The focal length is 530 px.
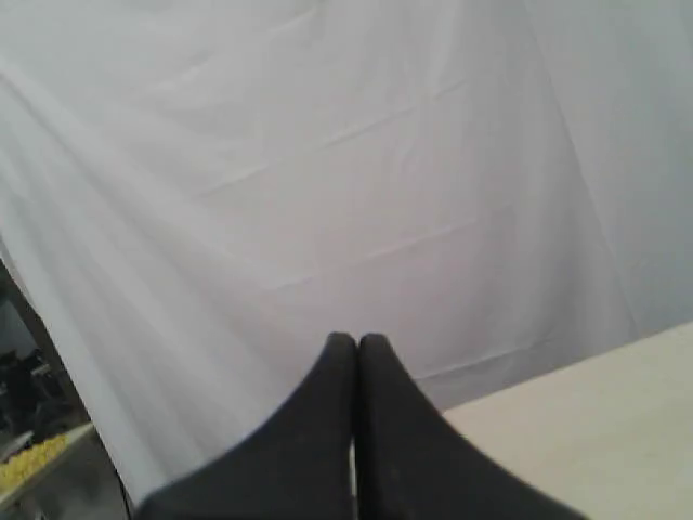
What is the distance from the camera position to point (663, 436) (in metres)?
0.49

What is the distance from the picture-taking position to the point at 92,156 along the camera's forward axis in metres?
1.13

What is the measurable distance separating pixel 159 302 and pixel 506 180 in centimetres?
78.1

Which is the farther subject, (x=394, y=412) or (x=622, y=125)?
(x=622, y=125)

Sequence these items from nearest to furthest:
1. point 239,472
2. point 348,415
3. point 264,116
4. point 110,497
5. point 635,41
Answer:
1. point 239,472
2. point 348,415
3. point 635,41
4. point 264,116
5. point 110,497

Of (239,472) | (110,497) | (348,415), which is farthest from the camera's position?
(110,497)

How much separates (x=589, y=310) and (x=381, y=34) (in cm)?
68.1

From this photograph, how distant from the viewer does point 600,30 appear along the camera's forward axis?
0.93 metres

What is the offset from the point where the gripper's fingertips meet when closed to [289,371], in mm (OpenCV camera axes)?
(-129, 270, 1101)

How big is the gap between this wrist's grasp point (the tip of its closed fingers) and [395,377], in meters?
0.03

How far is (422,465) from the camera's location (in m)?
0.07

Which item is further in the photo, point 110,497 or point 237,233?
point 110,497

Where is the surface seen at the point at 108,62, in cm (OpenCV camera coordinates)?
(-47.8, -35.5, 108.9)

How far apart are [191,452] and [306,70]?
88.2 centimetres

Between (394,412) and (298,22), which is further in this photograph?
(298,22)

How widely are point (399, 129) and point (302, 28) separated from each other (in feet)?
0.86

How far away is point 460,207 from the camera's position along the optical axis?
1.08m

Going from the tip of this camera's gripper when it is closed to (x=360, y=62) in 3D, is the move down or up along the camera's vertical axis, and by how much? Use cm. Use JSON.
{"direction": "up", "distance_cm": 36.7}

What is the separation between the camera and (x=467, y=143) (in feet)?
3.39

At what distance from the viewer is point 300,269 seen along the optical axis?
116.6cm

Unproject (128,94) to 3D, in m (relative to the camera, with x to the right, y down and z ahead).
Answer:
(-0.444, -0.293, 1.101)

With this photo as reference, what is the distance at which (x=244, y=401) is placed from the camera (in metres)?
1.23

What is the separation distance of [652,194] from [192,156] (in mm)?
902

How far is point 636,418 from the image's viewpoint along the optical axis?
535 mm

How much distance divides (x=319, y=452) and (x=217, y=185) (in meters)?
1.10

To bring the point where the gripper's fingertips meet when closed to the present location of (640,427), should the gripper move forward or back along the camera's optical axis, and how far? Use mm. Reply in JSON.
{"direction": "forward", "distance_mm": 400}

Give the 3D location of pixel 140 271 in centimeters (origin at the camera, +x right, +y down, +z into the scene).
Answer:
(-44.9, 7.3, 117.4)
